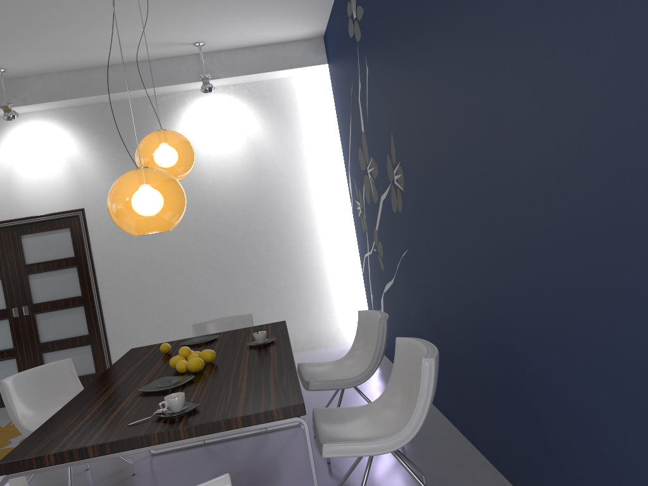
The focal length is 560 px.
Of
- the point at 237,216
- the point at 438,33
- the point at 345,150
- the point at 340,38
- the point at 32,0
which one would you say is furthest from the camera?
the point at 237,216

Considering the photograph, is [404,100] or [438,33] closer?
[438,33]

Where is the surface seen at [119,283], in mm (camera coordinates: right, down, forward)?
(-2320, 457, 6381)

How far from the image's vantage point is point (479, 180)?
2.56 m

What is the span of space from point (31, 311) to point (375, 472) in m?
4.78

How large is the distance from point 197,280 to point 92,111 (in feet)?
7.34

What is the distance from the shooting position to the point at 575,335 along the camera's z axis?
1.95 meters

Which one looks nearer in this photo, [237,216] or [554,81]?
[554,81]

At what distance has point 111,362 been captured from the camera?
6.37 meters

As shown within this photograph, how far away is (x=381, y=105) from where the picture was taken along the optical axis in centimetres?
414

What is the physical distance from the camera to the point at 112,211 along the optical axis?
251 cm

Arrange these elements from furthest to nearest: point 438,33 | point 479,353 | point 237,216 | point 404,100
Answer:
point 237,216
point 404,100
point 479,353
point 438,33

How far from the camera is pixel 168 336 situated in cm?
645

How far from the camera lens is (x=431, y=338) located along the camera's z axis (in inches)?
152

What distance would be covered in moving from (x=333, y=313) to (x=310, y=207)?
128 centimetres

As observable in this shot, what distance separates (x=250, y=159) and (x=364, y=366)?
358 cm

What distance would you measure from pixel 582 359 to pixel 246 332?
8.03 ft

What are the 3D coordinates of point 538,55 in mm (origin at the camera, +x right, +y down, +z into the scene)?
(720, -631, 1886)

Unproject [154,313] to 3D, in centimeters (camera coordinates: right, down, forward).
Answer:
(-194, 81, 643)

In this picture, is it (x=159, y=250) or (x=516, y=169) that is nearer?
(x=516, y=169)

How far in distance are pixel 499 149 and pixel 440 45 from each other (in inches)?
30.2

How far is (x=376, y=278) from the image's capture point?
5.52m

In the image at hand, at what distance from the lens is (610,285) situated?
5.57 feet
